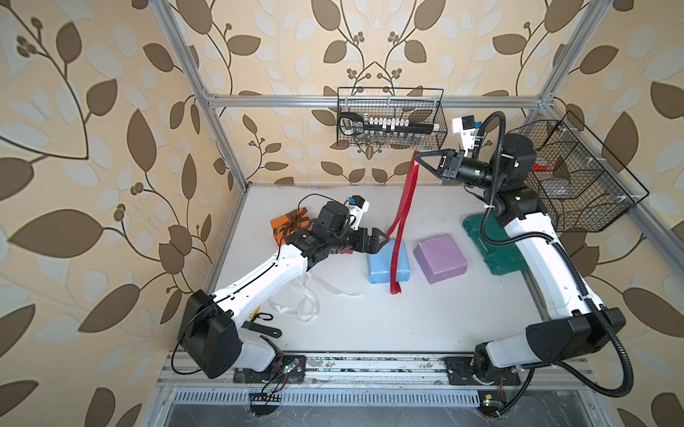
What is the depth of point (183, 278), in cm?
84.8
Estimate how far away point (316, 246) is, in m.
0.561
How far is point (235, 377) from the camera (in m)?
0.739
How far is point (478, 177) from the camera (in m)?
0.564
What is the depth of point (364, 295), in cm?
89.4
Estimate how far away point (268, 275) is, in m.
0.495
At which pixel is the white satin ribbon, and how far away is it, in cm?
(307, 306), 87.0 cm
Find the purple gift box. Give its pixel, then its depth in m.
(440, 258), 0.902 m
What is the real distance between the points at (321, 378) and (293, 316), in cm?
20.1
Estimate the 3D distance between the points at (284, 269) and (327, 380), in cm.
43.5
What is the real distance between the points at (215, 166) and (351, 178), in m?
0.571
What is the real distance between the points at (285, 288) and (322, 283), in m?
0.125
